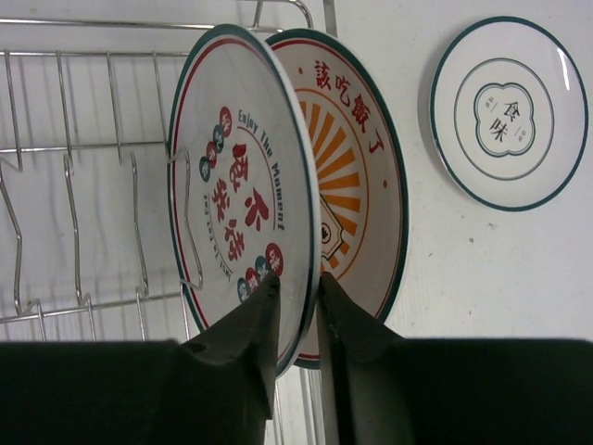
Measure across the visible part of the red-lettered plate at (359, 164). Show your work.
True span ≈ 12.2 cm
Edge pixels: (319, 33), (386, 315)
Apparent span = √((386 − 319)² + (315 − 33)²) = 290 px
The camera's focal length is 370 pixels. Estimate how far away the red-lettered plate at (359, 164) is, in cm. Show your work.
Distance from the camera = focal length × true span ÷ apparent span = 370 × 12.2 ÷ 290 = 15.6 cm
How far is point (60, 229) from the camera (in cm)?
25.3
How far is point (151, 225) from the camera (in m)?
0.268
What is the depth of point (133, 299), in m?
0.266
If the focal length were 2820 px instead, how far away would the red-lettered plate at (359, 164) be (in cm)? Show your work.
Distance from the camera = focal length × true span ÷ apparent span = 2820 × 12.2 ÷ 290 = 118.6 cm
